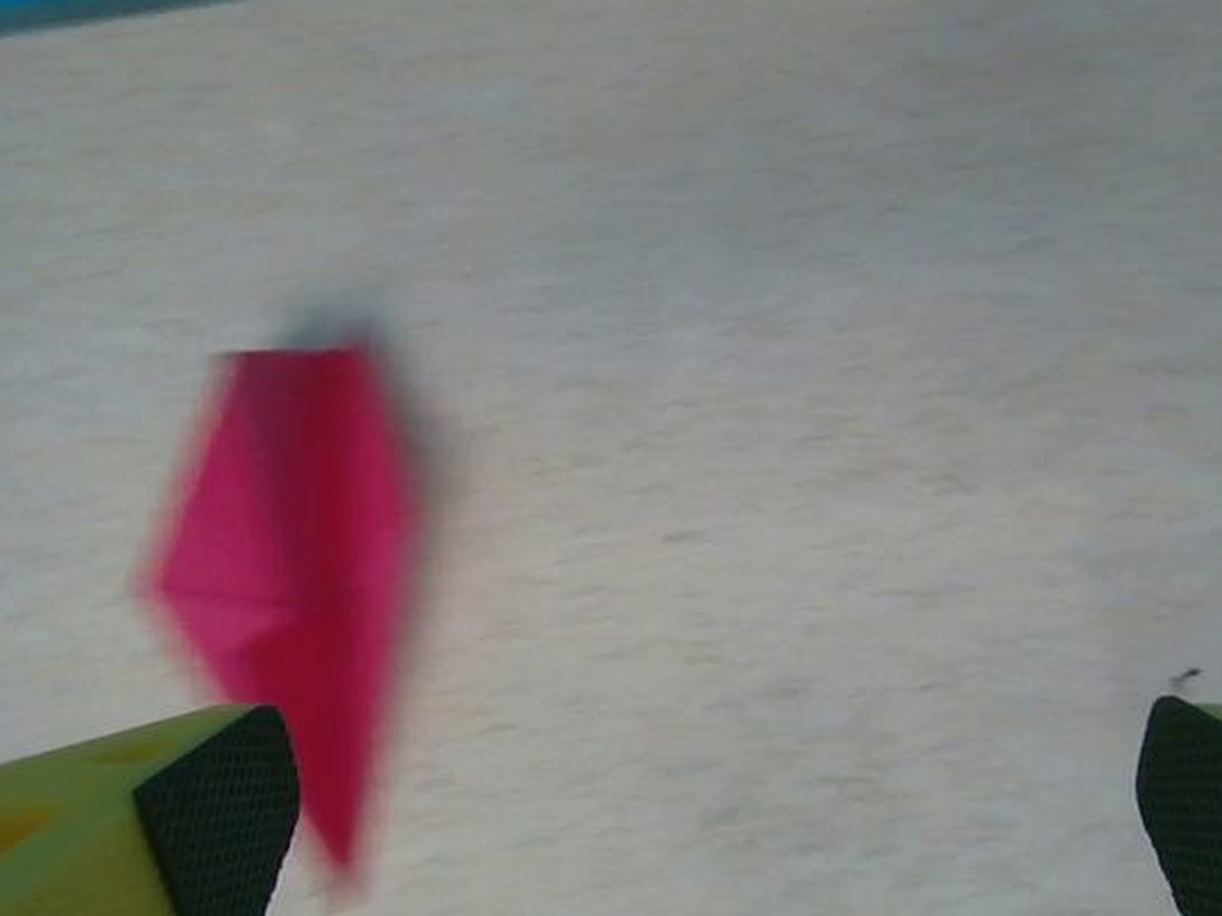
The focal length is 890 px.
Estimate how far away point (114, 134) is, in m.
0.40
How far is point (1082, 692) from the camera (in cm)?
30.1
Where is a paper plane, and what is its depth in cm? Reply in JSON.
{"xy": [282, 570], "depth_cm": 31.4}
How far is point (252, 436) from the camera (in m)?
0.33
